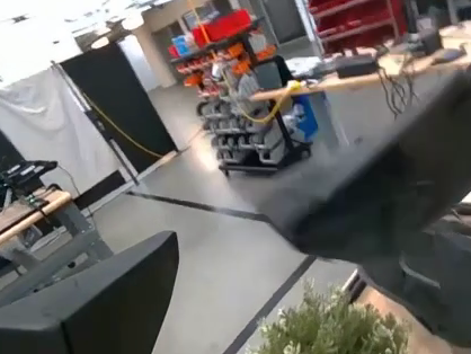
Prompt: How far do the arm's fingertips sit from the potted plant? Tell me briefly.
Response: My estimate: 27.3 cm.

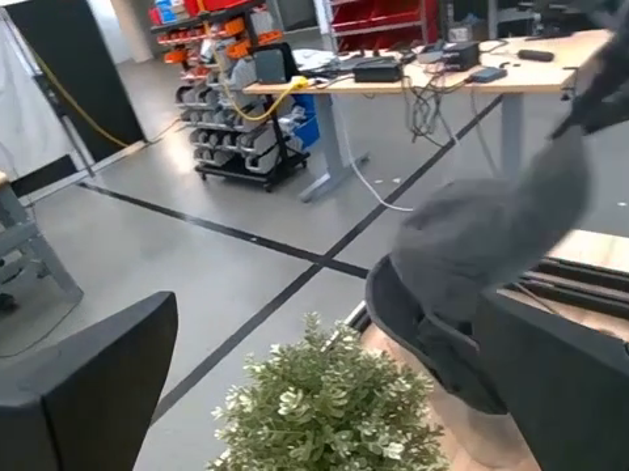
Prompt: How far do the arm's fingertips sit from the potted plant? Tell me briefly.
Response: My estimate: 25.2 cm.

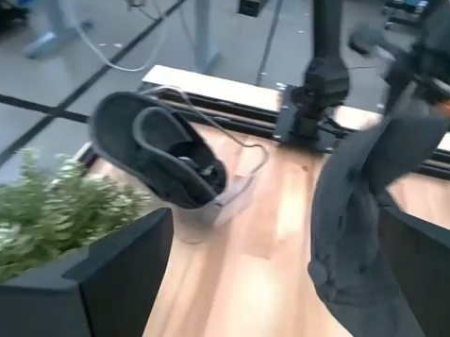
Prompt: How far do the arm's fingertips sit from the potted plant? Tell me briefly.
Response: My estimate: 22.9 cm.

